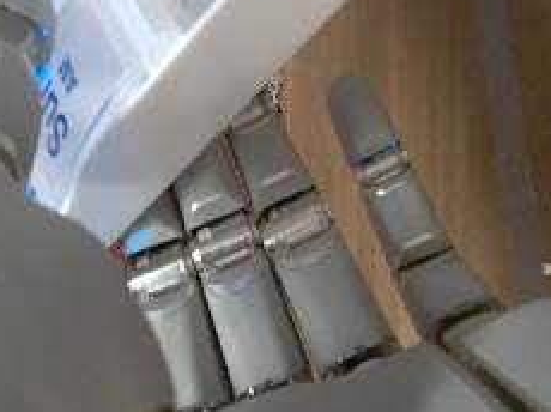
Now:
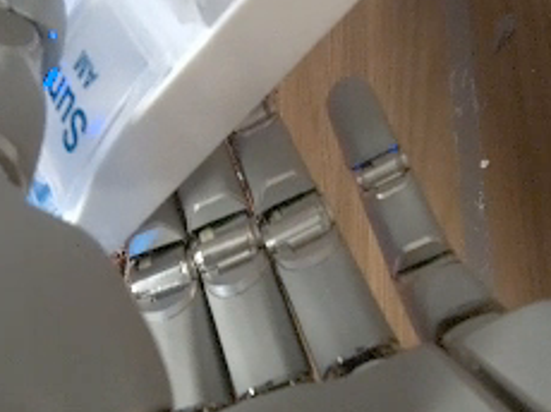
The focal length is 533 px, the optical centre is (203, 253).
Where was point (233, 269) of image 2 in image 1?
moved
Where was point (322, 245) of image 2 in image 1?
moved
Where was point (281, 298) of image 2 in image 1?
moved
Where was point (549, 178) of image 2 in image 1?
out of view
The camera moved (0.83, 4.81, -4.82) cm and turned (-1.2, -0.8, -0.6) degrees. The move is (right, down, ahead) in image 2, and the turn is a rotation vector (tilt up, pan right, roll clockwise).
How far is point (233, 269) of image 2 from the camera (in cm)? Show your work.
Match in image 1: it moved, so can't triangulate
Estimated depth ≈ 11.7 cm
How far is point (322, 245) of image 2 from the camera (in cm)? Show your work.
Match in image 1: it moved, so can't triangulate
Estimated depth ≈ 11.5 cm
